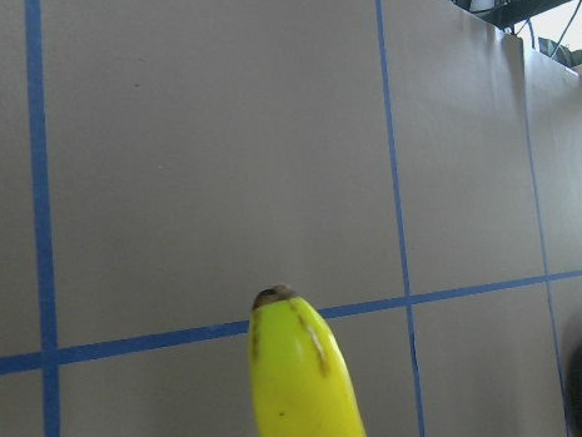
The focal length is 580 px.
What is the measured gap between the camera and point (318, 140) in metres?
0.564

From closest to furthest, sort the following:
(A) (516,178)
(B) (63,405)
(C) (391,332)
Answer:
(B) (63,405), (C) (391,332), (A) (516,178)

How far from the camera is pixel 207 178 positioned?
1.509 feet

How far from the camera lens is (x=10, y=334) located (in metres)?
0.342

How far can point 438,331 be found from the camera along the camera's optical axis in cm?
67.1

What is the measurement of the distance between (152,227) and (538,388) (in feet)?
2.194

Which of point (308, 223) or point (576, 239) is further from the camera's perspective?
point (576, 239)

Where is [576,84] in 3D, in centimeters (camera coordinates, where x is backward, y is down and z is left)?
(-115.3, -26.8, -57.1)

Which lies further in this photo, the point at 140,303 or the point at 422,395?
the point at 422,395

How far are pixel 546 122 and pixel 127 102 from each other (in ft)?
2.685

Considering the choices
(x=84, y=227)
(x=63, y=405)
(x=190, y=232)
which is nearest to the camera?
(x=63, y=405)

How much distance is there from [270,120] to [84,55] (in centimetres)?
17.5

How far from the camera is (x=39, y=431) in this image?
1.135 ft

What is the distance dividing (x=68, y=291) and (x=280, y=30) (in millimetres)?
313

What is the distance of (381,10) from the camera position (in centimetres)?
67.6

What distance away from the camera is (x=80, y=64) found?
396mm

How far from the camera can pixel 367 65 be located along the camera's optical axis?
0.640m

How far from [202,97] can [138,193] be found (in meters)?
0.103

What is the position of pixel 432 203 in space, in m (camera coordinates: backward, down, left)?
(-0.699, -0.018, -0.171)

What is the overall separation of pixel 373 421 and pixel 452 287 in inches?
8.46

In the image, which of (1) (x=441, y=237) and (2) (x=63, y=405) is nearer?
(2) (x=63, y=405)

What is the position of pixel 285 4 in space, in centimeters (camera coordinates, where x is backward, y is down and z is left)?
(-55.5, -20.5, 0.5)

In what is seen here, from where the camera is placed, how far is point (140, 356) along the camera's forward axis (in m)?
0.399
